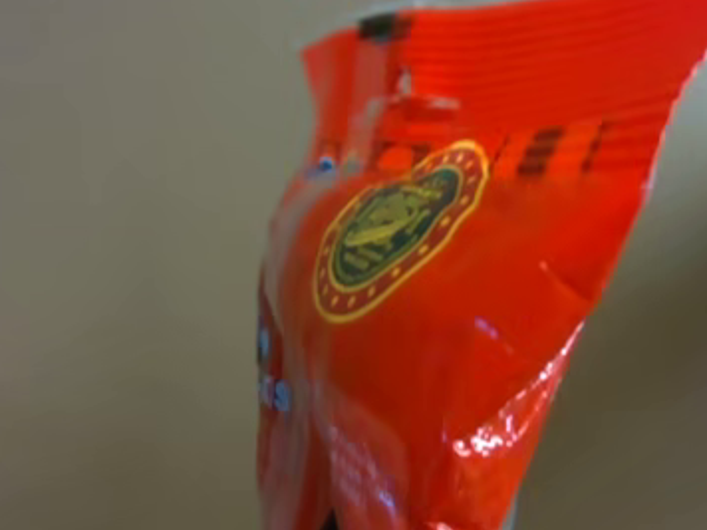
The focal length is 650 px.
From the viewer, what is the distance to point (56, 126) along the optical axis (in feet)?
0.886

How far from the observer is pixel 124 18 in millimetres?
269

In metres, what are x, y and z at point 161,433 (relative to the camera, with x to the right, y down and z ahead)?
(-0.092, 0.082, 0.318)

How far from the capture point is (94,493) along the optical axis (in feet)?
1.048

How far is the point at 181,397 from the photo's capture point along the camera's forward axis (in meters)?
0.314

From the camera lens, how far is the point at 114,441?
31.2cm

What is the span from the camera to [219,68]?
11.13 inches

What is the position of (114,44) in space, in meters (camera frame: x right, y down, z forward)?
(-0.095, -0.088, 0.269)

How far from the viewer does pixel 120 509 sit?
32.6cm

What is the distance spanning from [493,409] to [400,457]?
0.010m

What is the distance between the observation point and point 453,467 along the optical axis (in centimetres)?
6.1

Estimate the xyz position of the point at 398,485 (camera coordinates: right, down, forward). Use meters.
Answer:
(0.005, 0.022, 0.063)

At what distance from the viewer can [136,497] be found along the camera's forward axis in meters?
0.326

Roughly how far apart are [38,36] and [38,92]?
21 millimetres
